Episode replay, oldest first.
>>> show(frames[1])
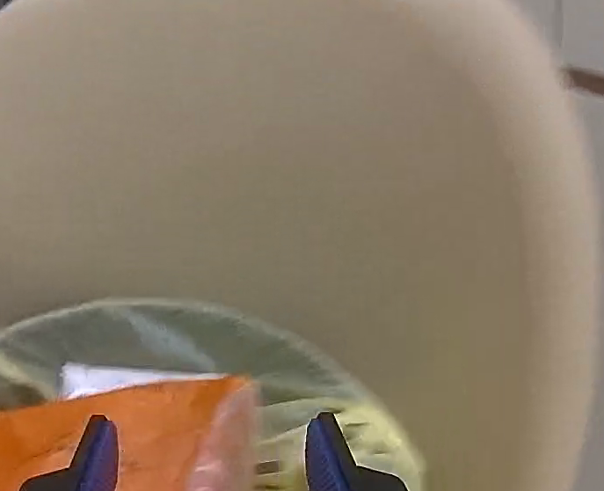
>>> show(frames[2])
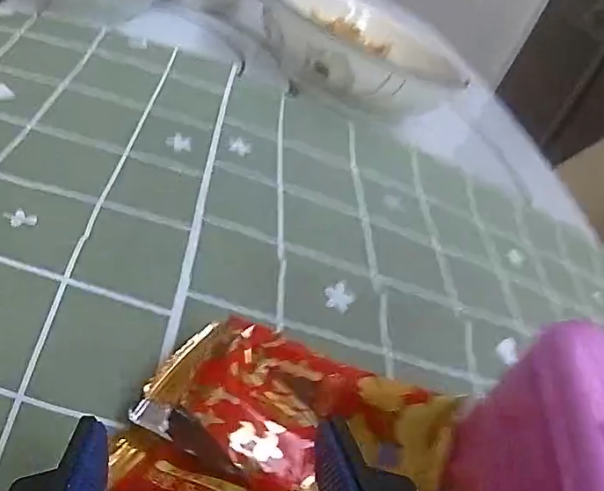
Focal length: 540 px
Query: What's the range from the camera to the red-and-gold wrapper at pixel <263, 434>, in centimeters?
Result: 13.6 cm
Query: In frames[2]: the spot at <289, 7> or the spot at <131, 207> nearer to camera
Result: The spot at <131, 207>
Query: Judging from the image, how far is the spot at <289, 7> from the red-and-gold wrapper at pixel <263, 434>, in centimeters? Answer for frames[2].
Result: 30.4 cm
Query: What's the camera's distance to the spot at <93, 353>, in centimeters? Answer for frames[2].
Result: 16.1 cm
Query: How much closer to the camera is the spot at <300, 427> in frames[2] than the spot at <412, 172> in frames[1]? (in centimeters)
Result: 6.9 cm
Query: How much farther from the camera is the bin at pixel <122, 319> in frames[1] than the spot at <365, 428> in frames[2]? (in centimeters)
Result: 11.5 cm
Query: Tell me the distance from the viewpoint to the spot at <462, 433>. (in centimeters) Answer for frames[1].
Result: 20.9 cm
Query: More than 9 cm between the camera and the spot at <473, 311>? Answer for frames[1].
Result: Yes
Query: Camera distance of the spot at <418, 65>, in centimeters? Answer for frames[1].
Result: 20.4 cm
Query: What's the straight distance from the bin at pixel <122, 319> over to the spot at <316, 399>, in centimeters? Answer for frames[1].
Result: 10.7 cm
